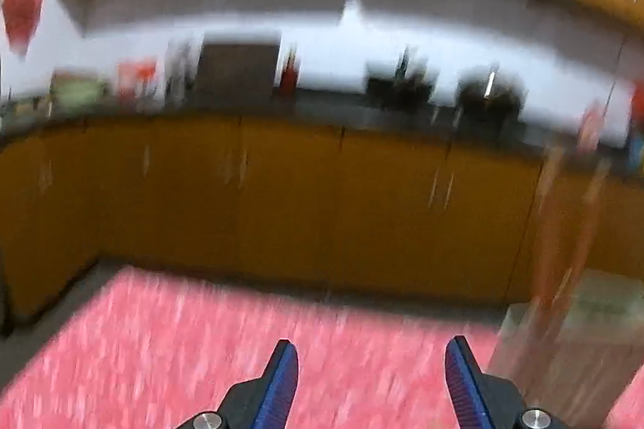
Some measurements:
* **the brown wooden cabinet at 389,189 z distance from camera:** 138 centimeters
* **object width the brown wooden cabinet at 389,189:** 36 centimeters
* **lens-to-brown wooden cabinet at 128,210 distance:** 141 centimeters
